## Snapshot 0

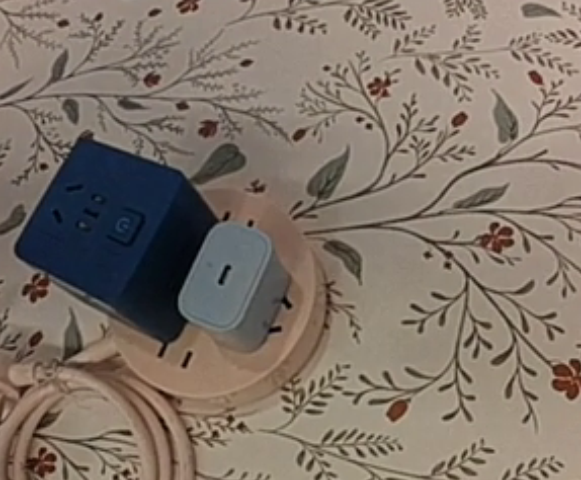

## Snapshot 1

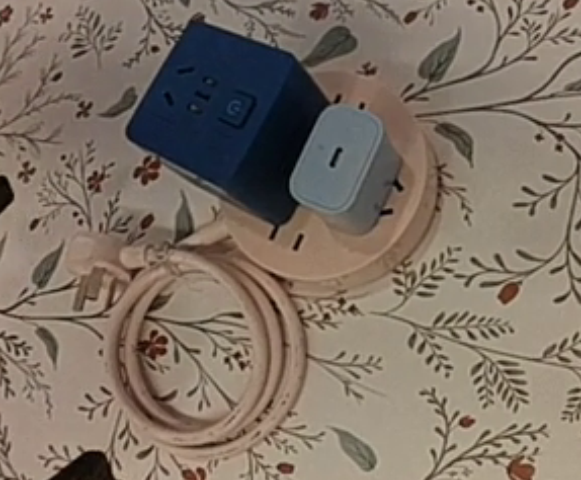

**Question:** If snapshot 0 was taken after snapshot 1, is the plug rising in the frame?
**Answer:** no

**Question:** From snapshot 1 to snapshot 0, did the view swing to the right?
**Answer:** yes

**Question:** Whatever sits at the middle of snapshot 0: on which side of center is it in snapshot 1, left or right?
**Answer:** right

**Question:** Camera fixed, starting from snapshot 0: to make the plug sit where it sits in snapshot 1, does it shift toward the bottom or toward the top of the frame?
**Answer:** toward the top

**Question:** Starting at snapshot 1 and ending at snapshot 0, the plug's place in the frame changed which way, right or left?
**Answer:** left

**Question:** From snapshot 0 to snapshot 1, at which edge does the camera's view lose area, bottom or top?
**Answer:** top

